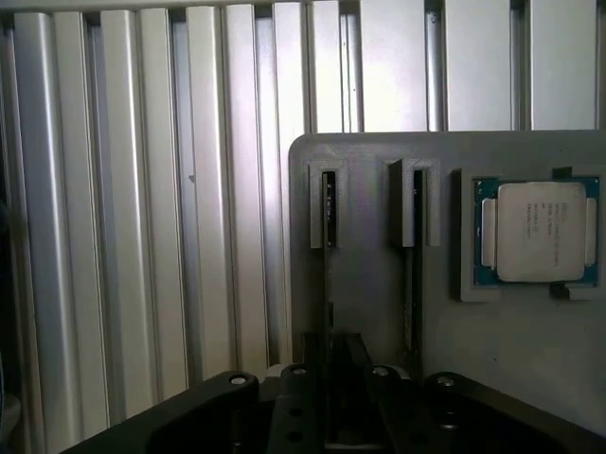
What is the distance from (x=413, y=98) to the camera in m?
0.171

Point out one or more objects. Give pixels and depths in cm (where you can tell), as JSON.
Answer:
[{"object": "grey moulded holder", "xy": [370, 265], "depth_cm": 16.8}, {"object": "square metal-capped processor", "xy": [540, 232], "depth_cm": 15.4}, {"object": "ram", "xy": [328, 274]}, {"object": "ribbed aluminium tabletop", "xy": [143, 236], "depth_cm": 17.4}]

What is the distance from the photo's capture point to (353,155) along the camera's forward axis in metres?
0.167

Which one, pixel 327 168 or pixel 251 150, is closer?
pixel 327 168

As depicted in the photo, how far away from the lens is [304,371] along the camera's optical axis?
4.34 inches

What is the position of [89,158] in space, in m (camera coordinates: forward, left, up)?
(0.173, 0.100, 0.034)

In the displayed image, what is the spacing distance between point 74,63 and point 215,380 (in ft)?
0.529

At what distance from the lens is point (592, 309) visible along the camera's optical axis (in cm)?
16.8

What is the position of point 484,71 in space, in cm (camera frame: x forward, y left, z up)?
(17.1, -8.4, 7.4)

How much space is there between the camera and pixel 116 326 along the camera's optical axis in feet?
0.580

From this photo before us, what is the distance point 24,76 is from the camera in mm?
172

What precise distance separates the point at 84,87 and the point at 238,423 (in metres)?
0.163

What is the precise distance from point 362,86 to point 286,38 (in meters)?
0.041

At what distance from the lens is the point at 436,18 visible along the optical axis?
173mm

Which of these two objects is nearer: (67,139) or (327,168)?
(327,168)

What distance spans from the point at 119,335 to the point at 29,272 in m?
0.052

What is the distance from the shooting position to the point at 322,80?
17.1 centimetres
